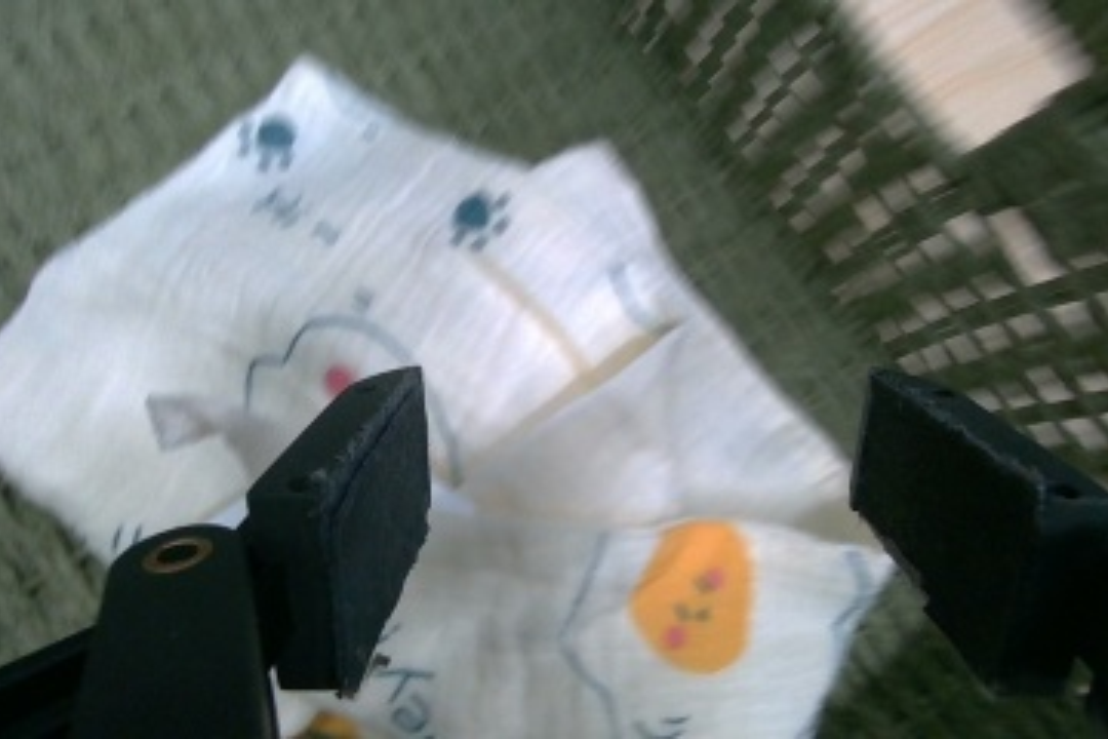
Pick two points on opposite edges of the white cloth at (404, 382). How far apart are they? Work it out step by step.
Actual size ≈ 20.9 cm
Opposite edges: (126, 207), (840, 657)
Size in pixels = √((840 − 126)² + (657 − 207)²) = 844 px
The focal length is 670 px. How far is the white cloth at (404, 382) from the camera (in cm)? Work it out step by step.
Distance = focal length × actual size / size in pixels = 670 × 20.9 / 844 = 16.6 cm
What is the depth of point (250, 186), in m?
0.170
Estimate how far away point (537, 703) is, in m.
0.145
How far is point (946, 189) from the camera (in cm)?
16.6
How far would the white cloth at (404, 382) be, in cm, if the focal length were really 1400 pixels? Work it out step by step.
Distance = focal length × actual size / size in pixels = 1400 × 20.9 / 844 = 34.7 cm
